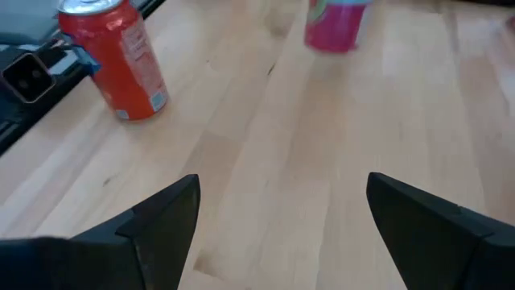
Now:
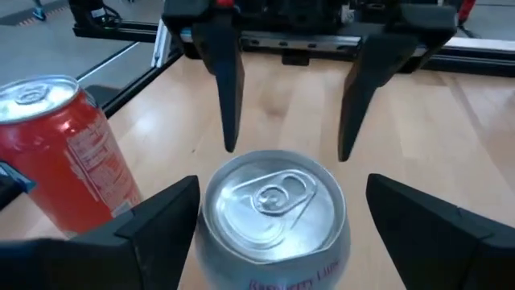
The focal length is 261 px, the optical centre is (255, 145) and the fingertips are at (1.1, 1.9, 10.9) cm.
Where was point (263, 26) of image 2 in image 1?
out of view
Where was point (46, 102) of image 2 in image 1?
[103, 2]
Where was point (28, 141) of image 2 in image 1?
[94, 30]
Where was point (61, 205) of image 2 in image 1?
[115, 87]
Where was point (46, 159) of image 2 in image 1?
[107, 46]
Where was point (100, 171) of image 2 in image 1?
[143, 61]
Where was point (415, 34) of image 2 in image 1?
out of view
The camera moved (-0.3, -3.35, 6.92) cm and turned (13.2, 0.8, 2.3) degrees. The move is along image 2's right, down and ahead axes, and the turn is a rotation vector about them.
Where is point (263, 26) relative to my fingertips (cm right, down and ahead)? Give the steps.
Match in image 1: out of view, so can't triangulate
Depth ≈ 16.8 cm
Right of the camera = (x − centre x) × depth / focal length = (263 − 255) × 16.8 / 261 = 0.5 cm
Down from the camera = (y − centre y) × depth / focal length = (26 − 145) × 16.8 / 261 = -7.7 cm
Offset = (right, down, depth) − fingertips = (0.5, -7.7, 16.8) − (1.1, 1.9, 10.9) = (-0.6, -9.6, 5.9) cm
Between the fingers? no
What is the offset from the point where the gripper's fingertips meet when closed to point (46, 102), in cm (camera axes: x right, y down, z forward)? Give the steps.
Match in image 1: (103, 2)
Lens distortion: small
Without the rotation = (103, 2) rotated by (-13.2, -0.8, -2.3) degrees = (108, 77)
Disparity in x = 108 − 46 = 62 px
Pixels from centre = 108 − 255 = -147 px
Depth = (focal length × move right − pixels from centre × move ahead) / disparity = (261 × (-0.3) − (-147) × 6.92) / 62 = (-78.3 − (-1017.24)) / 62 = 938.94 / 62 = 15.1 cm
Right of the camera ≈ -12.3 cm
Down from the camera ≈ -2.5 cm
Offset = (right, down, depth) − fingertips = (-12.3, -2.5, 15.1) − (1.1, 1.9, 10.9) = (-13.4, -4.4, 4.2) cm
Between the fingers? no
